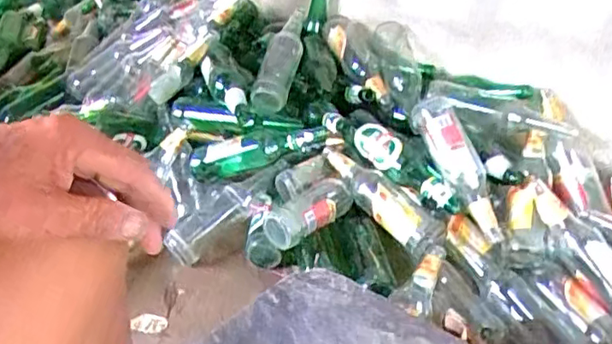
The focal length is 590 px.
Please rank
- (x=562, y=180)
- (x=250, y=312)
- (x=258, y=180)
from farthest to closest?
1. (x=258, y=180)
2. (x=562, y=180)
3. (x=250, y=312)

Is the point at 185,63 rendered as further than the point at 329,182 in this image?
Yes

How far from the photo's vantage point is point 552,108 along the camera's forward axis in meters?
1.05

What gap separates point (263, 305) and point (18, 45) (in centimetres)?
146.5

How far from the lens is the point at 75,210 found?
0.33 m

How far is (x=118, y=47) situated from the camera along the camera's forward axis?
1213 mm

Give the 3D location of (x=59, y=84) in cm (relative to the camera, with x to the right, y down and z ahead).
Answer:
(-59.7, -21.2, 143.3)

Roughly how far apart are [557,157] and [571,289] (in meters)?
0.24

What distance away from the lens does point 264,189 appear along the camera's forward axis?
1.12 m

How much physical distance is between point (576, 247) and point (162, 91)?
853 millimetres

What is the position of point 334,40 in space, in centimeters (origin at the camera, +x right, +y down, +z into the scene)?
(5.8, -26.5, 119.5)

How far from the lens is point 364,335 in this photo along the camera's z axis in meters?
0.67

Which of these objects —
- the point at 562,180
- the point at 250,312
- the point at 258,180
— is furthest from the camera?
the point at 258,180

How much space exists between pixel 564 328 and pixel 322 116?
0.53m

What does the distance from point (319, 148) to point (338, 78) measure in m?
0.17

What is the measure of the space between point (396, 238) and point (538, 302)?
0.24 metres

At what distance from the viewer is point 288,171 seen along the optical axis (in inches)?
43.79

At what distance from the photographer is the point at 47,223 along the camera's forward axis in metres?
0.33

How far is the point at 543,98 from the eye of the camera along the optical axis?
1.03 metres

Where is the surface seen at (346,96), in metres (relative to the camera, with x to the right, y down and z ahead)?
(0.083, -0.154, 1.205)

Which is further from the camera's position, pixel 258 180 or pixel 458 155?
pixel 258 180

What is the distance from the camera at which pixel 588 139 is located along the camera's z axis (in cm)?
103.1
